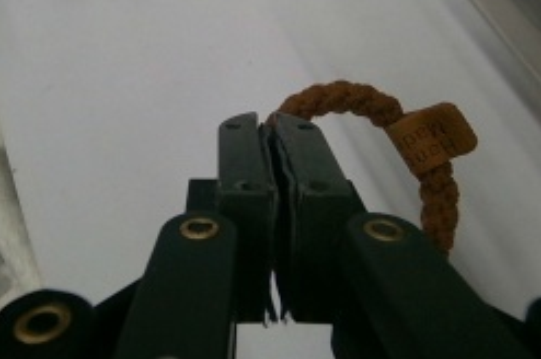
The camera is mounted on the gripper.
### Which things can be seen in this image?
A dark gripper, an orange-brown braided cord, a tag with lettering on it, and a pale surface are in view.

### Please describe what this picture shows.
A dark gripper with brass-coloured rings at its joints is positioned over a pale surface, with a curved orange-brown braided cord bearing a tag just beyond its jaws.

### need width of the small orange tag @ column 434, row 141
1.4 centimeters.

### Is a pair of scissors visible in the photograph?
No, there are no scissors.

